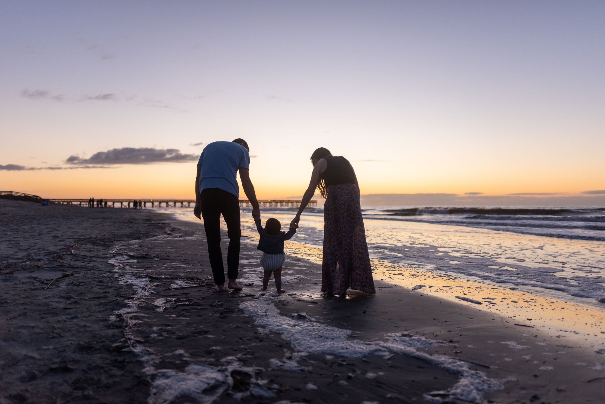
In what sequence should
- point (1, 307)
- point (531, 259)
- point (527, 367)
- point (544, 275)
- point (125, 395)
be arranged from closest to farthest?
point (125, 395) → point (527, 367) → point (1, 307) → point (544, 275) → point (531, 259)

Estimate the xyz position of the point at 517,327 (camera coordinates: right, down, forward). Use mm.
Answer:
(1840, 1072, 2801)

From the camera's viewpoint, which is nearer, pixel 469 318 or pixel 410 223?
pixel 469 318

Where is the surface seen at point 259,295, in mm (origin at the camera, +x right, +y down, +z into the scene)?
(-477, 1038, 3646)

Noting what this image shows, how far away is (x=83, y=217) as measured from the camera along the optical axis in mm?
18688

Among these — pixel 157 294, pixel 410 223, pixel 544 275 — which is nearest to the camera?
pixel 157 294

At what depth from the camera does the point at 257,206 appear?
3.98 m

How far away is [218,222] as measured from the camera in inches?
149

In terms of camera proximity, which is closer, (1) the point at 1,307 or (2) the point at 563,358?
(2) the point at 563,358

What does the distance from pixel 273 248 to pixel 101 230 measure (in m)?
8.72

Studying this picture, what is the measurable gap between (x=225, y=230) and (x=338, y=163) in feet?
35.7

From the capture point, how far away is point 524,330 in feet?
8.91

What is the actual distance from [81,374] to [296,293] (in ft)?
7.60

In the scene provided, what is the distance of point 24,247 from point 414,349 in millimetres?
6767

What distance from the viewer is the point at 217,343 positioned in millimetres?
2230

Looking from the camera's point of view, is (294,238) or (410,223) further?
(410,223)

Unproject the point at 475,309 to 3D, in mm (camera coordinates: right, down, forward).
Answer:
(1772, 1102, 3348)

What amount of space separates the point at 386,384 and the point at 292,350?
26.1 inches

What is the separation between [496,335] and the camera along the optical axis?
2605 millimetres

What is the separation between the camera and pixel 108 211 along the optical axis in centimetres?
3141

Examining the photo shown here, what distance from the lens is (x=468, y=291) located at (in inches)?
164

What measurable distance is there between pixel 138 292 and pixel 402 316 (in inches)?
106

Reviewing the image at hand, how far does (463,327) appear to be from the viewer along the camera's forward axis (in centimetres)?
276
